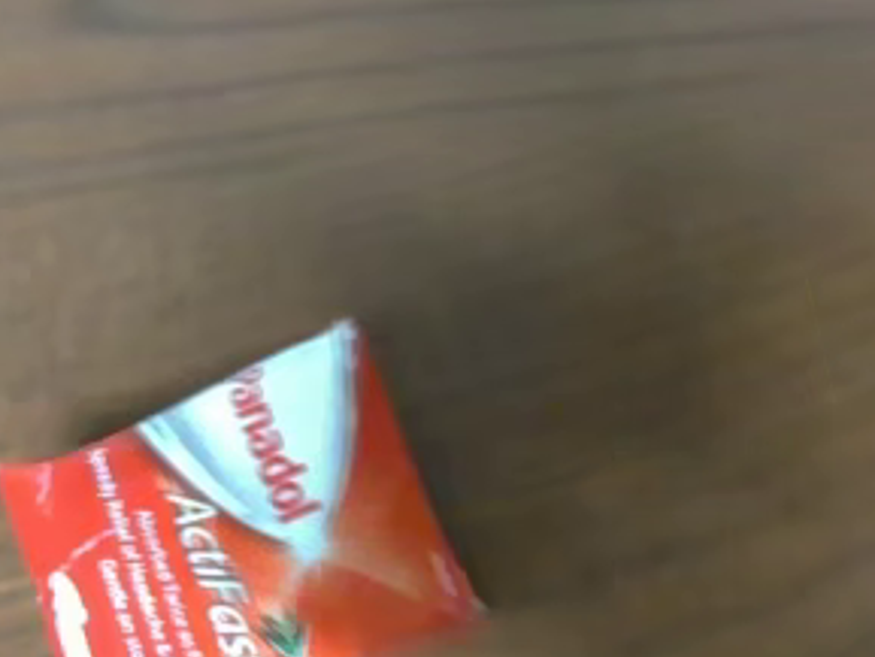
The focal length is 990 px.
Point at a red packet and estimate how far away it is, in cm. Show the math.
Location: (234, 552)
Edge pixels: (46, 634), (419, 476)
Span in the image = √((419 − 46)² + (634 − 476)²) = 405 px
Real span ≈ 8.1 cm
Distance from the camera = focal length × real span ÷ span in the image = 990 × 8.1 ÷ 405 = 19.8 cm
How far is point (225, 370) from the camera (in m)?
0.252
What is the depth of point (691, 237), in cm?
25.8
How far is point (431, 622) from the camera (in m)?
0.195
